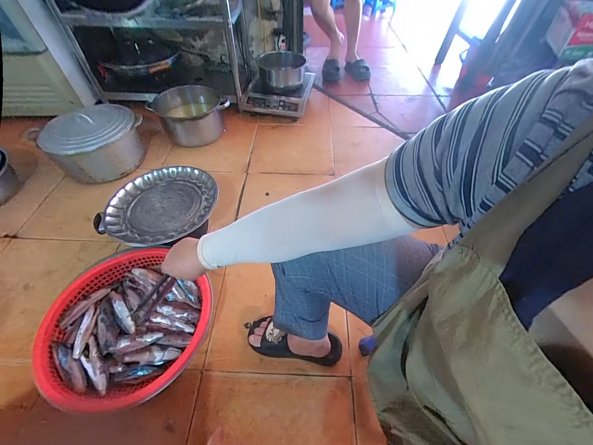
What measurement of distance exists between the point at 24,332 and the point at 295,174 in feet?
3.52

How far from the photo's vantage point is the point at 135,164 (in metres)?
1.24

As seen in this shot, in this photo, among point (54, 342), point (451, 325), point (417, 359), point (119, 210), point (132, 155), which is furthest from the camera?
point (132, 155)

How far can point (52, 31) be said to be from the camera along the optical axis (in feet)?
4.38

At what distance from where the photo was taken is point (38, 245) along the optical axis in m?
1.01

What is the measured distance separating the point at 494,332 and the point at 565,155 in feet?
0.43

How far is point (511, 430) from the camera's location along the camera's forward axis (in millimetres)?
198

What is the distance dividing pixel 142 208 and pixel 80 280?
260 millimetres

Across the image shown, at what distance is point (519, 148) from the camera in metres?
0.18

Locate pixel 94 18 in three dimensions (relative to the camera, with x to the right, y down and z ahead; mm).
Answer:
(-1173, -1182, 1556)

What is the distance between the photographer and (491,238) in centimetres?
20.2

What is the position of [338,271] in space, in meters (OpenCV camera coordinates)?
(0.069, 0.082, 0.445)

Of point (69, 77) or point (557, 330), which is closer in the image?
point (557, 330)

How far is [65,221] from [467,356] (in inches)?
54.16

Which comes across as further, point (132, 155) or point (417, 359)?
point (132, 155)

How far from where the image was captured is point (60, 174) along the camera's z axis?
1242 mm

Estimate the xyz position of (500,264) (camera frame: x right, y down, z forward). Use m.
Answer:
(0.153, 0.031, 0.201)

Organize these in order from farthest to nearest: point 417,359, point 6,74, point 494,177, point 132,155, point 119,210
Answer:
point 6,74, point 132,155, point 119,210, point 417,359, point 494,177

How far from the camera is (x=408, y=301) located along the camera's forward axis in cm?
41.3

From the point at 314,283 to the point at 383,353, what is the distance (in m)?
0.15

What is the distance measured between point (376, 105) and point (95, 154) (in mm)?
1487

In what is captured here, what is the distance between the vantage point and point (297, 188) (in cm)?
117.1

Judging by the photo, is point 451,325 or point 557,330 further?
point 451,325
